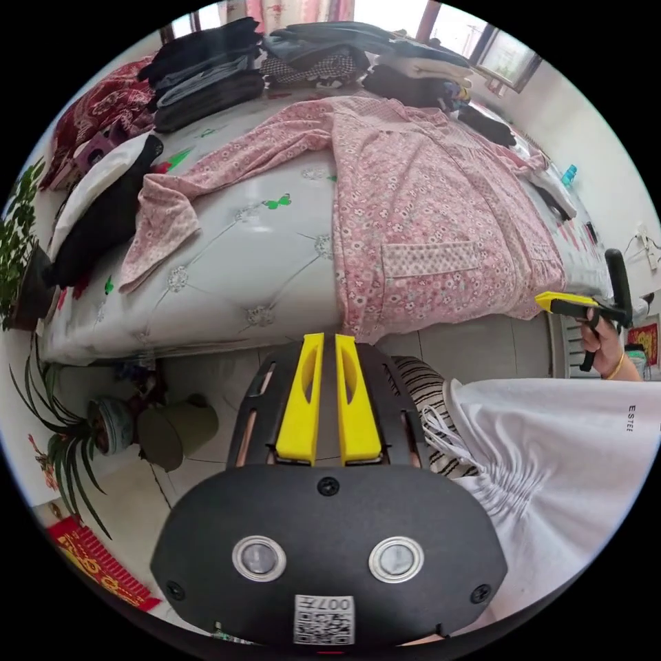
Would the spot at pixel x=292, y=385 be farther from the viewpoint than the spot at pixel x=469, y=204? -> No
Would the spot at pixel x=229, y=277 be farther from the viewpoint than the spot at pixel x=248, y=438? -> Yes
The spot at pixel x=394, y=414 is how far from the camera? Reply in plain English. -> In camera coordinates, the spot at pixel x=394, y=414 has a depth of 7.3 cm.
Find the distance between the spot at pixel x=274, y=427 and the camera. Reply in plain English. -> The depth of the spot at pixel x=274, y=427 is 6.6 cm.
